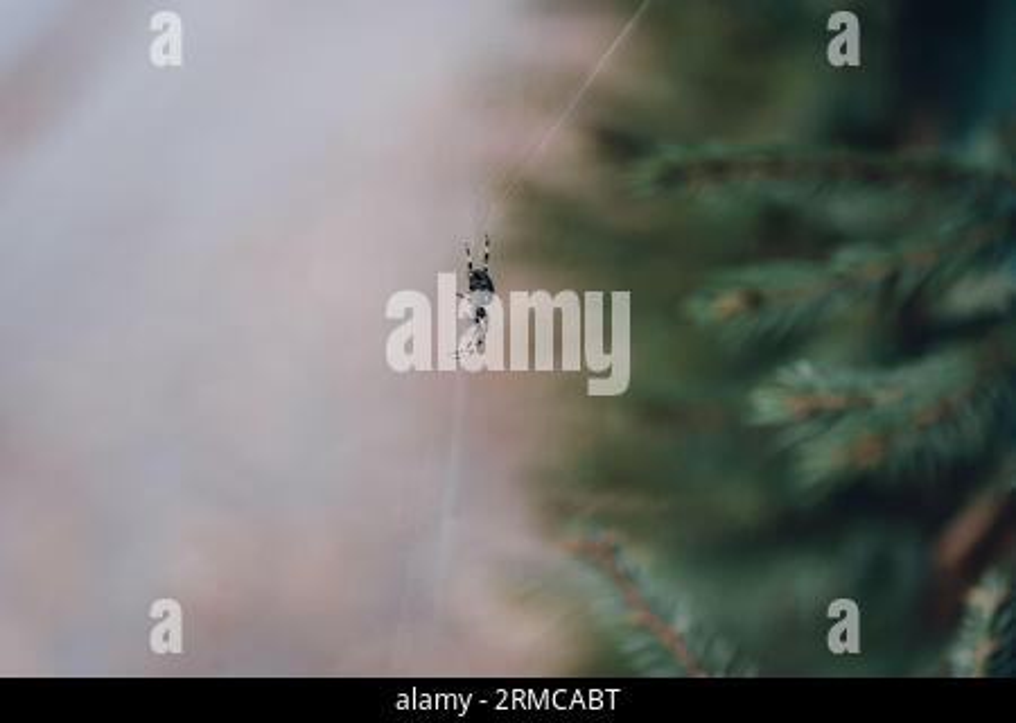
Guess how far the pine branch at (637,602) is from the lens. 54.3 cm from the camera.
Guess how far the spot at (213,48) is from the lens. 63.9 cm from the camera.
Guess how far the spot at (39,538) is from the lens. 64.1 cm from the camera.
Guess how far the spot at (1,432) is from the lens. 63.6 cm from the camera.
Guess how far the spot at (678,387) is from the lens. 63.2 cm from the camera.
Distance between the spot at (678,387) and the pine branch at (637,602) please Close to 10.8 cm.
